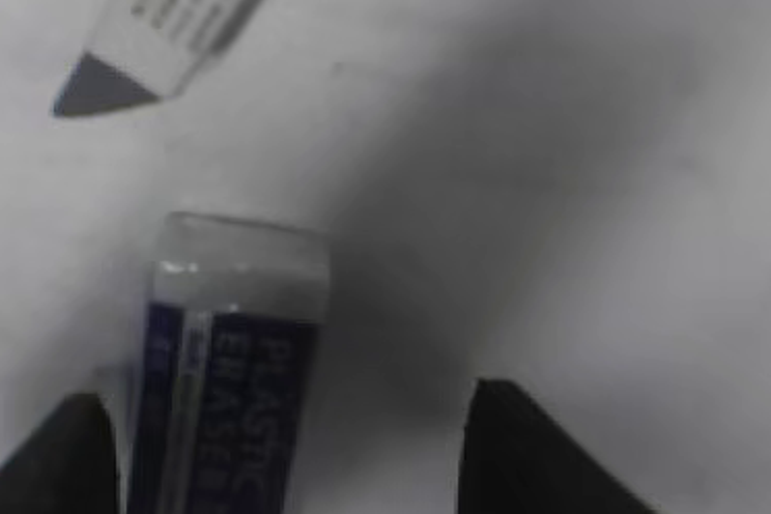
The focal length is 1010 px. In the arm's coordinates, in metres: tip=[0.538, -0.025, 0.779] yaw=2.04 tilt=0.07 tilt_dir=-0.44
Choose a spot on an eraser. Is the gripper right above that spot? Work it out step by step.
Eraser: at (222, 432)
Going straight down, the gripper lands at: (291, 460)
Offset right in the image ≈ -0.008 m
Offset up in the image ≈ 0.004 m
Image right, in the arm's axes = (cos(yaw), sin(yaw)) = (cos(2.04), sin(2.04)) = (-0.452, 0.892)
Image up, in the arm's axes = (-sin(yaw), cos(yaw)) = (-0.892, -0.452)
Move = offset right · image right + offset up · image up = -0.008 · (-0.452, 0.892) + 0.004 · (-0.892, -0.452) = (0.000, -0.009) m
New position = tip + move = (0.538, -0.025) + (0.000, -0.009) = (0.538, -0.034) m
Length of the move = √(0.000² + (-0.009)²) = 0.009 m
Lined up (within 0.02 m)? 0.009 < 0.02, so yes
